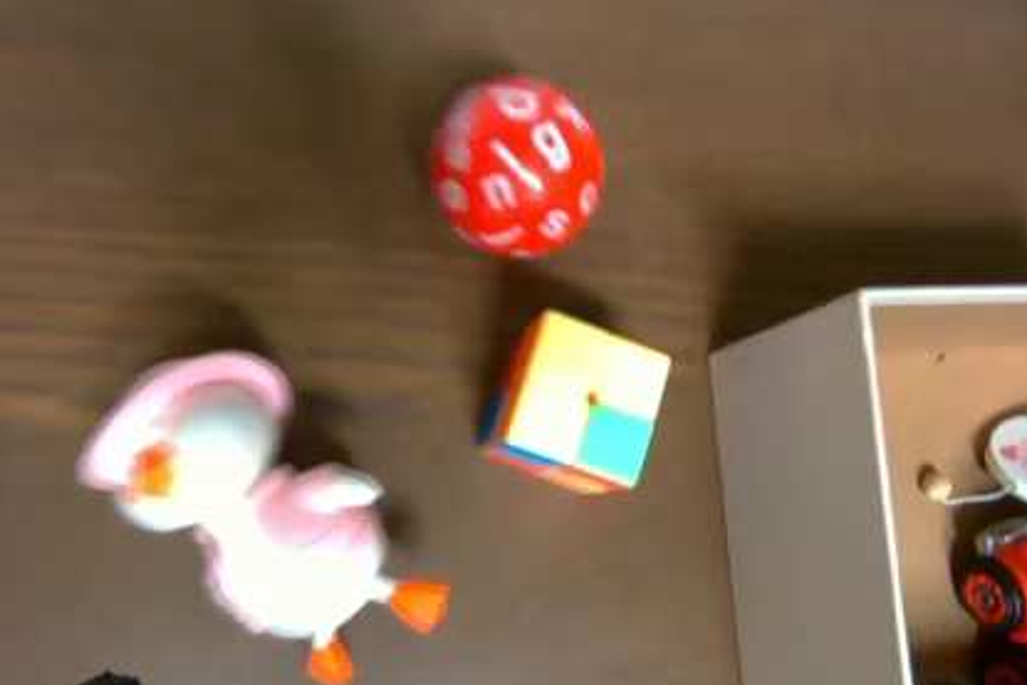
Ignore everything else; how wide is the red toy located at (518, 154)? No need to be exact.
I'd put it at 6 cm.
